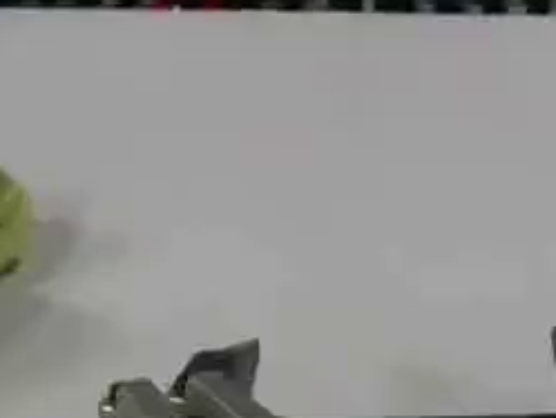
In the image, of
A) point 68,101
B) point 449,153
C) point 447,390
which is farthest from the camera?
point 68,101

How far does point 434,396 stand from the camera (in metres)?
0.27

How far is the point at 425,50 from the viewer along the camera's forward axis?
53.6cm

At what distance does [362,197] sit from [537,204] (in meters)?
0.09

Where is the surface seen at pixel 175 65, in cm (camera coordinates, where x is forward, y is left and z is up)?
(54.3, 7.1, 10.2)

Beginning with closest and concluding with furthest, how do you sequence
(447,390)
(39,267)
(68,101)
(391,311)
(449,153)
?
(447,390), (391,311), (39,267), (449,153), (68,101)

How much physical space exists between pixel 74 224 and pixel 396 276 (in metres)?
0.16

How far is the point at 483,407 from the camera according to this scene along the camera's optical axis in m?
0.26

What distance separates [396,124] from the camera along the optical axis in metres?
0.45

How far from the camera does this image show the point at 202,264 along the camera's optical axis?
0.35 metres

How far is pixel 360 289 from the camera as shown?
1.056 ft

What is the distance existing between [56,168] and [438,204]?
21.4 cm

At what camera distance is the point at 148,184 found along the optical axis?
41.1 centimetres

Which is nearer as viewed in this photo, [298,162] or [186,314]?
[186,314]

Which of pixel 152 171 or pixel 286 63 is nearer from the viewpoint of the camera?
pixel 152 171

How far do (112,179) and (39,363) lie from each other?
5.31 inches

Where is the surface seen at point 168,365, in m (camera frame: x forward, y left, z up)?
(0.296, 0.041, -0.060)

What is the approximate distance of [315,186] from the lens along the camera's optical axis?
39.5cm

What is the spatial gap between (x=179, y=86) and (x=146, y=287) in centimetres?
21.1

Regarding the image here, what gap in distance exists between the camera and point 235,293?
0.33m

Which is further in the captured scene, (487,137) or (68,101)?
(68,101)

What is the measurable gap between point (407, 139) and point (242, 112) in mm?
109

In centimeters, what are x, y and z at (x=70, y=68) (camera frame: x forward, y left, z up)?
(55.2, 14.5, 10.0)
